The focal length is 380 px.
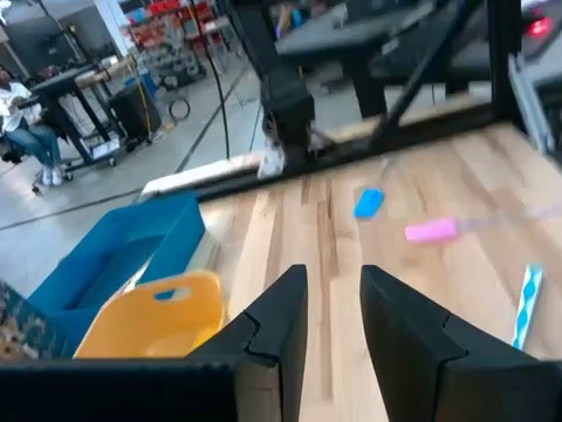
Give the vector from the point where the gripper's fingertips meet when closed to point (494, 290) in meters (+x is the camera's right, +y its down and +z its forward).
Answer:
(0.196, 0.058, 0.254)

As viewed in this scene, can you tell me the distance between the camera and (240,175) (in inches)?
30.22

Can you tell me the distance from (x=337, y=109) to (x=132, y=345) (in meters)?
3.05

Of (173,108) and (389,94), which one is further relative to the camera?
(173,108)

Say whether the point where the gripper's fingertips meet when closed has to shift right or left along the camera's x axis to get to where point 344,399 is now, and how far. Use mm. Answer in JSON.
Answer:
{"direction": "right", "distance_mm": 41}

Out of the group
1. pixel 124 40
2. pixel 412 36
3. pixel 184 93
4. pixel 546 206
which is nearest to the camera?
pixel 546 206

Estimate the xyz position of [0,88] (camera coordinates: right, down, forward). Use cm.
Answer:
(-264.6, -115.6, 369.4)

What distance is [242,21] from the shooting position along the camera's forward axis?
595 mm

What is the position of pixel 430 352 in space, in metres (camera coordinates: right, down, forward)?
(0.024, 0.023, 0.060)

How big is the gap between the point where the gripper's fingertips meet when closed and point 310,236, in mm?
435

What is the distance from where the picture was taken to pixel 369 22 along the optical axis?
96.8cm

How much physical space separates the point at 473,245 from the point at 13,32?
15.056 feet

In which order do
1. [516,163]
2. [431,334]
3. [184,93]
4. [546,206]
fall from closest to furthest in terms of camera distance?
[431,334] → [546,206] → [516,163] → [184,93]

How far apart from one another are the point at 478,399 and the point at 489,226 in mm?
445

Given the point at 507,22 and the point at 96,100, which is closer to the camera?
the point at 507,22

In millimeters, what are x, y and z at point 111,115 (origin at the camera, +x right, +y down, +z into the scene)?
(-1868, -1056, 4285)

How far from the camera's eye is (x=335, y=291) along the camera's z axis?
437mm

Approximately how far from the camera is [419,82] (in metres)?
0.60

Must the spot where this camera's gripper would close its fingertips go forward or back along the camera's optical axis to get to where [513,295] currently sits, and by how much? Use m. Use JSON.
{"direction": "forward", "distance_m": 0.241}

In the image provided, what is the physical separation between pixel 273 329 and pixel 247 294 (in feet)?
1.41

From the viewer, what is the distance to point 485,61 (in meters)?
0.69

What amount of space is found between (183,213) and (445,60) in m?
0.48

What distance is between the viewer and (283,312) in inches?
2.95

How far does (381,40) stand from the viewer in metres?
0.86

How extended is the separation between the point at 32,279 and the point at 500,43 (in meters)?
2.93

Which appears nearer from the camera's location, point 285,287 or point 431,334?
point 431,334

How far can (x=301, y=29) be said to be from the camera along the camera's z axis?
1.20m
